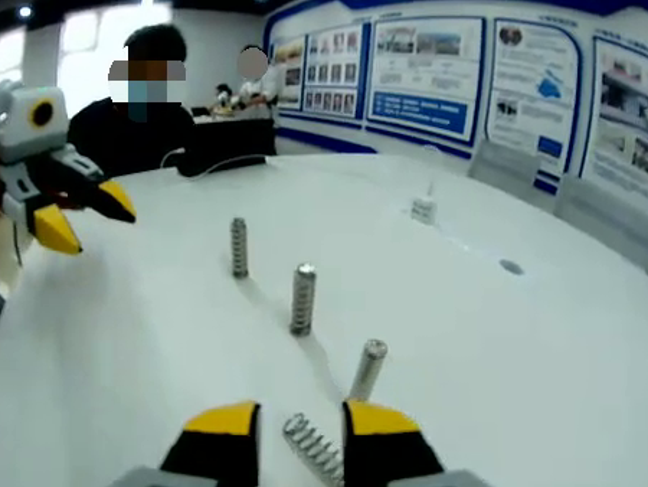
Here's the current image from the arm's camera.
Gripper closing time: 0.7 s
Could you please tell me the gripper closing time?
0.7 s

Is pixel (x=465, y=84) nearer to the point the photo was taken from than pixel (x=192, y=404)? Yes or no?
no

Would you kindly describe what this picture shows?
A black and yellow gripper is over a white table with several metal springs on it, with another gripper at the left, people in the background and display boards along the wall.

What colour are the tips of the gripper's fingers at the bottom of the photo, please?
The fingertips are yellow and black.

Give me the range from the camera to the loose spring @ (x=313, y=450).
roughly 0.4 ft

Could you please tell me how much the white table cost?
The photo can't show that.

